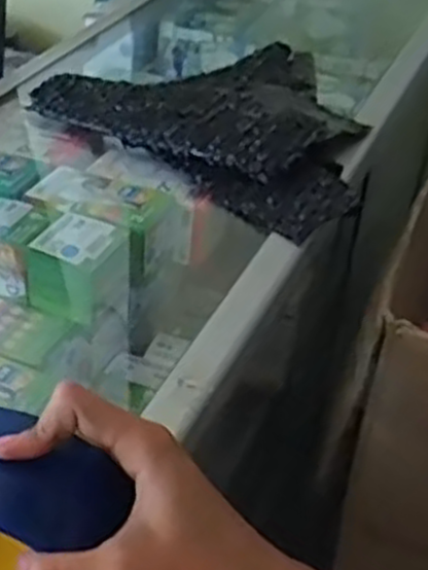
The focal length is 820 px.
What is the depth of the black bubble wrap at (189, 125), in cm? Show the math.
Edge pixels: (62, 73), (340, 217)
True span: about 29.7 cm
Span in pixels = sqrt((340 - 62)^2 + (217 - 73)^2) = 313 px
Distance from the camera = focal length * true span / span in pixels = 820 * 29.7 / 313 = 77.8 cm
